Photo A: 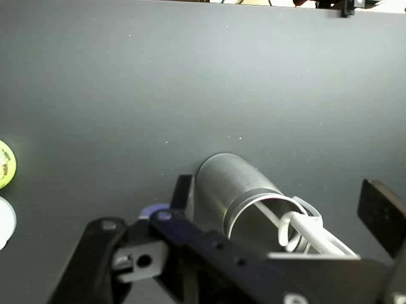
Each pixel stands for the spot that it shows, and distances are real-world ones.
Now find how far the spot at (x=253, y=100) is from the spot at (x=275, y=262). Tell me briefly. Close to 0.44 m.
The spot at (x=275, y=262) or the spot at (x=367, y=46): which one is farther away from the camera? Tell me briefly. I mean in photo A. Looks like the spot at (x=367, y=46).
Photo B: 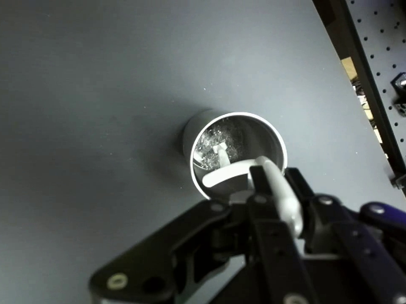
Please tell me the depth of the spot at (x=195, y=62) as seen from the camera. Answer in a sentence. It's about 0.47 m away.
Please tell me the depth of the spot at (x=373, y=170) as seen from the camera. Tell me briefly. Approximately 0.52 m.
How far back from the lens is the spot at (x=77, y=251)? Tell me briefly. Around 0.50 m.
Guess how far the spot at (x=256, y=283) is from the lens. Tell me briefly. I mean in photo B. Depth: 0.08 m.
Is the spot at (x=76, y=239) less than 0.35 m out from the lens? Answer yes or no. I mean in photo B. No.
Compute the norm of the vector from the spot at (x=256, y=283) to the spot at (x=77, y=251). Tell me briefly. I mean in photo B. Just about 0.48 m.
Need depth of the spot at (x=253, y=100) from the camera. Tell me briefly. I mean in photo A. 0.51 m or so.
